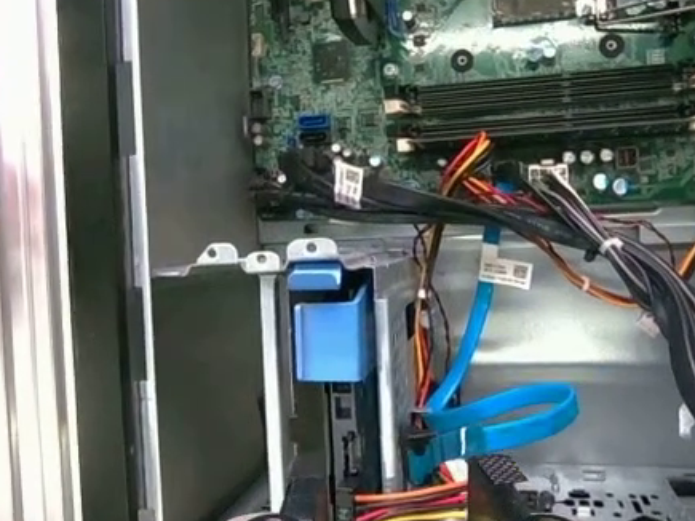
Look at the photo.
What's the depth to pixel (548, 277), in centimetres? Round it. 34 cm, roughly.
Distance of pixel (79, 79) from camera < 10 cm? No.
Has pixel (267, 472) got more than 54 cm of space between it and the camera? No.
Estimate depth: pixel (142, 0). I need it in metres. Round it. The depth is 0.23 m.
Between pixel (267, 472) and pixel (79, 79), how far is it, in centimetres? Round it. I get 24 cm.
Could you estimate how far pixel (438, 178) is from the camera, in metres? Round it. Roughly 0.34 m from the viewpoint.
